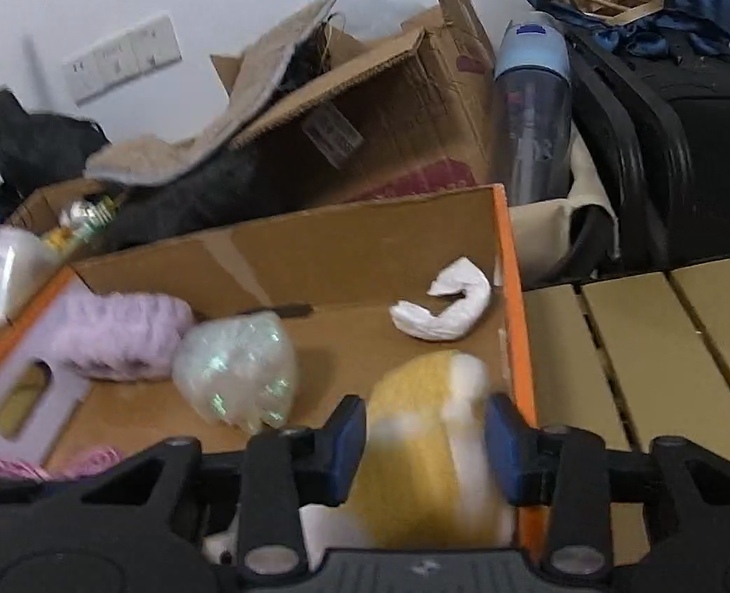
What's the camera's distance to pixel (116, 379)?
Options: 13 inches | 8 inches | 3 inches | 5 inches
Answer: 13 inches
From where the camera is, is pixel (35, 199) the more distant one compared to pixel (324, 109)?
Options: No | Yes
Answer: Yes
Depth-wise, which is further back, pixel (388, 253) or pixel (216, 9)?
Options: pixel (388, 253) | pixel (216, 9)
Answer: pixel (216, 9)
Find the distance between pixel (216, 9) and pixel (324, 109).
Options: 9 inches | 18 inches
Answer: 18 inches
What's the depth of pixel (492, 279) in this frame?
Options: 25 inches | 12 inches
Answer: 12 inches
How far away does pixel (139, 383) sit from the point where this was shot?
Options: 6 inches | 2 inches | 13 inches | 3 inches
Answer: 13 inches
